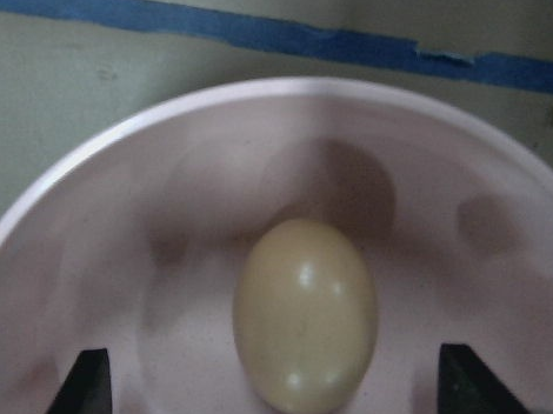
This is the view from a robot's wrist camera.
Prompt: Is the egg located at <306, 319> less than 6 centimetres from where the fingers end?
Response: Yes.

